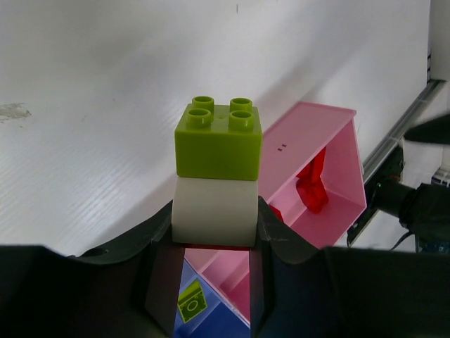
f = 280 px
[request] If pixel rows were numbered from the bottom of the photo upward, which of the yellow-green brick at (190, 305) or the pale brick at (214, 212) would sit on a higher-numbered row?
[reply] The pale brick.
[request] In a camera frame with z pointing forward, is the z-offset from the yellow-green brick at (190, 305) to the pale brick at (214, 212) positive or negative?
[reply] Negative.
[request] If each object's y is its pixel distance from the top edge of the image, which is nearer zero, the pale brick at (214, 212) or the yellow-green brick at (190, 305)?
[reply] The pale brick.
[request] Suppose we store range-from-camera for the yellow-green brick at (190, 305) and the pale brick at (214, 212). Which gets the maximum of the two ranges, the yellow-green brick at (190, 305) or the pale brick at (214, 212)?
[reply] The yellow-green brick.
